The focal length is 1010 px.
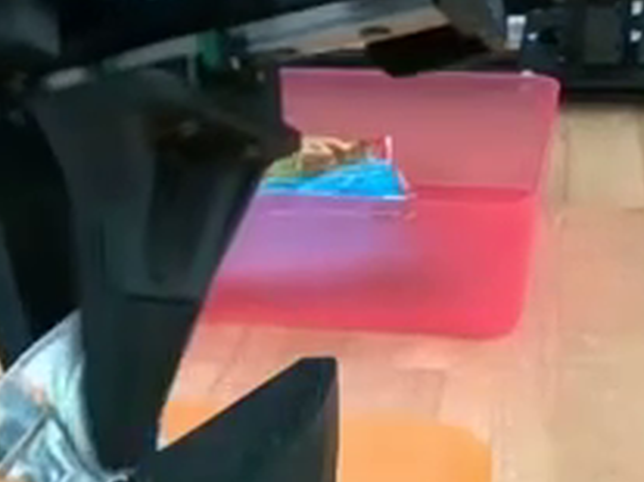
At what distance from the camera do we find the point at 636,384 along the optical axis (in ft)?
1.317

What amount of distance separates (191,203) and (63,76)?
0.123ft

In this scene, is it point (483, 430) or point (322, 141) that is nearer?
point (483, 430)

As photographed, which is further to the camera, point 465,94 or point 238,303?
point 465,94

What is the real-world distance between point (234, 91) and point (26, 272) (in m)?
0.057

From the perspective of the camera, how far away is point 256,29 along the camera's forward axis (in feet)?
0.663

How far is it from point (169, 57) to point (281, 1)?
0.026 m

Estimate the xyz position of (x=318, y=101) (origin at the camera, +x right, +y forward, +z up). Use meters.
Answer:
(0.000, 0.608, 0.084)

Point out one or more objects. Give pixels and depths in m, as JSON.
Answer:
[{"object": "silvery wrapped bar", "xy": [32, 427], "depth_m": 0.200}]

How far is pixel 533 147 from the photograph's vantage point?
0.575 meters

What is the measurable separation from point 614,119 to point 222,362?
379 mm

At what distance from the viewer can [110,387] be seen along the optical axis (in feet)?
0.668

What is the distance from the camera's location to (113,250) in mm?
204

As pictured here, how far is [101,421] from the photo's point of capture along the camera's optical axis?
20.4 cm

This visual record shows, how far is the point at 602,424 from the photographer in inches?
14.75

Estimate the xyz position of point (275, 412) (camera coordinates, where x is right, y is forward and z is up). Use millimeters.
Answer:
(-4, 89, -15)

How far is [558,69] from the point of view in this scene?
737 millimetres

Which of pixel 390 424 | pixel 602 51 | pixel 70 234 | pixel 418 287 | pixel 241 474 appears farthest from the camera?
pixel 602 51
